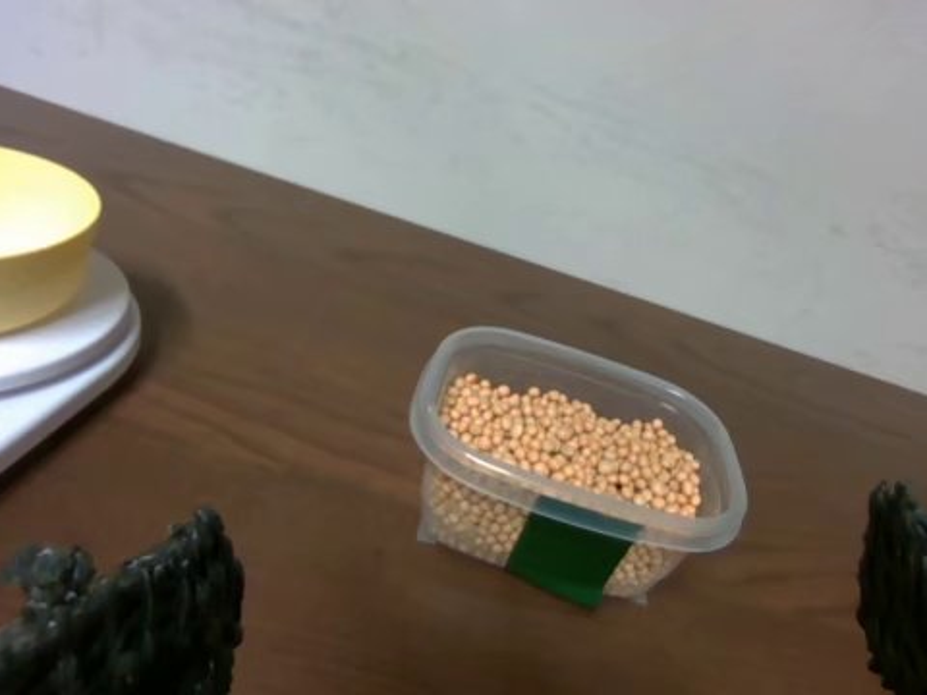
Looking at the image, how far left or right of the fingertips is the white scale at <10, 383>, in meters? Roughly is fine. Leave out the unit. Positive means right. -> -0.22
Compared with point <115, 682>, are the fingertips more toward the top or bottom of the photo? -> top
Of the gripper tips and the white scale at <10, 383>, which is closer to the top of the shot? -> the white scale at <10, 383>
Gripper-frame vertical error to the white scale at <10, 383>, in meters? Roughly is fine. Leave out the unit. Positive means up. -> -0.05
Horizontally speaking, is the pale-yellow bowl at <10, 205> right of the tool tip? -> no
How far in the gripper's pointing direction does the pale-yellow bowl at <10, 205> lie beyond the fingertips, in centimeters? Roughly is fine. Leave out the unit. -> 24
